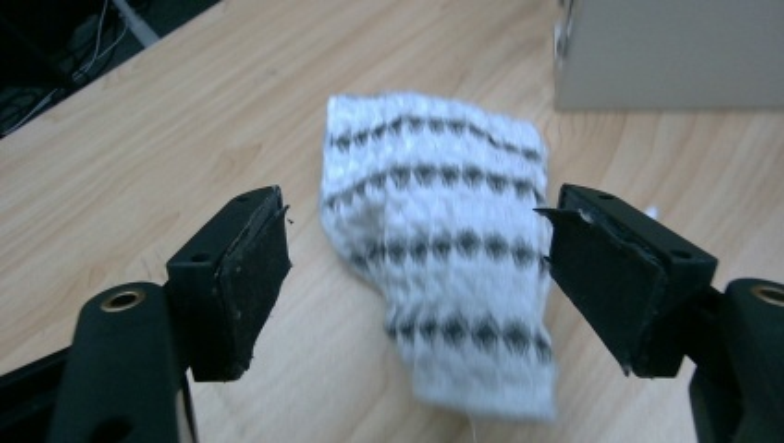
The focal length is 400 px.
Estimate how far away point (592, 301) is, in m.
0.090
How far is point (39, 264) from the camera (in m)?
0.239
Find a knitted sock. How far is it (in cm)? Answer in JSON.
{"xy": [433, 181], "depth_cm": 19.4}
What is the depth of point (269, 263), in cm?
9.4
